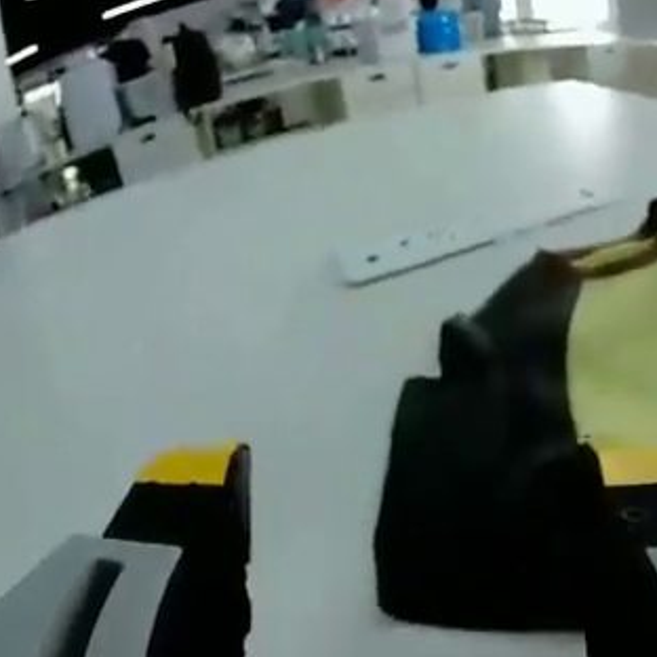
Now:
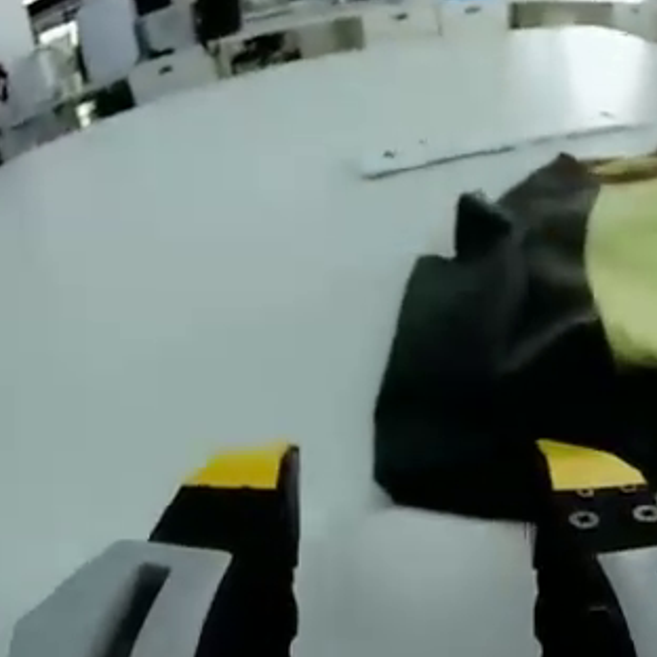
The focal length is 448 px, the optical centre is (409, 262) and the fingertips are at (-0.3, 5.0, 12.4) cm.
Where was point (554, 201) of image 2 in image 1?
[536, 305]
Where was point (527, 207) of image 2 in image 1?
[509, 317]
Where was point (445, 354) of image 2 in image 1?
[437, 485]
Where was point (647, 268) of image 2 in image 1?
[630, 371]
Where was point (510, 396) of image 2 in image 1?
[501, 523]
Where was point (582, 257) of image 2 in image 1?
[565, 367]
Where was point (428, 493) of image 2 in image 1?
[428, 608]
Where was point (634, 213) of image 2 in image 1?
[616, 310]
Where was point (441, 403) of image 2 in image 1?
[436, 530]
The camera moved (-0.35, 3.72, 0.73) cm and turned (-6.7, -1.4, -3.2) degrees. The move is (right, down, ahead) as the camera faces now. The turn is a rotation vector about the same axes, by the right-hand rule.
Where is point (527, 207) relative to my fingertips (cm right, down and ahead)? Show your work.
Match in image 1: (509, 317)
Lens distortion: small
With the camera's turn undone = (509, 317) rotated by (6.7, 1.4, 3.2) degrees = (518, 270)
Disparity in y = 270 − 207 = 63 px
Pixels from centre = 270 − 262 = 8 px
Depth = (focal length × move down − pixels from centre × move ahead) ÷ disparity = (448 × 3.72 − 8 × 0.73) ÷ 63 = (1666.56 − 5.84) ÷ 63 = 1660.72 ÷ 63 = 26.4 cm
Right of the camera ≈ 7.1 cm
Down from the camera ≈ -3.3 cm
Offset = (right, down, depth) − fingertips = (7.1, -3.3, 26.4) − (-0.3, 5.0, 12.4) = (7.4, -8.3, 14.0) cm
Would the fingertips close on that exact spot? no
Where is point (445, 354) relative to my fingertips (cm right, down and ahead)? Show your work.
Match in image 1: (437, 485)
Lens distortion: too large to triangulate
Depth ≈ 16.2 cm
Right of the camera = (x − centre x) × depth ÷ focal length = (445 − 409) × 16.2 ÷ 448 = 1.3 cm
Down from the camera = (y − centre y) × depth ÷ focal length = (354 − 262) × 16.2 ÷ 448 = 3.3 cm
Offset = (right, down, depth) − fingertips = (1.3, 3.3, 16.2) − (-0.3, 5.0, 12.4) = (1.6, -1.7, 3.8) cm
Would the fingertips close on that exact spot? no
